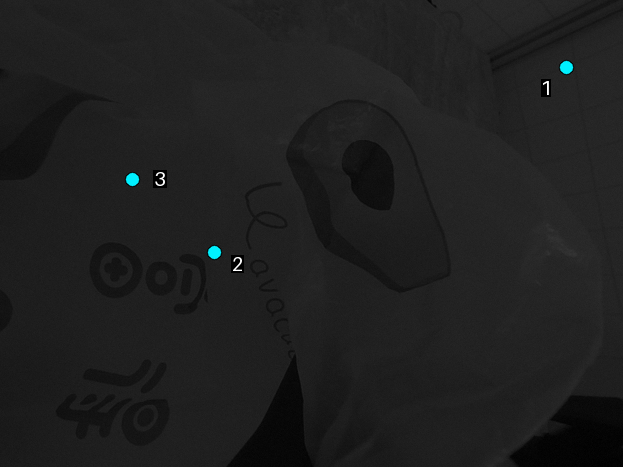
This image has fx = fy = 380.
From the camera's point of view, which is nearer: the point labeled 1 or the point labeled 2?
The point labeled 2.

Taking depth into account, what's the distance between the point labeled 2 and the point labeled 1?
75.5 cm.

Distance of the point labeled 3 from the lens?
19.8 cm.

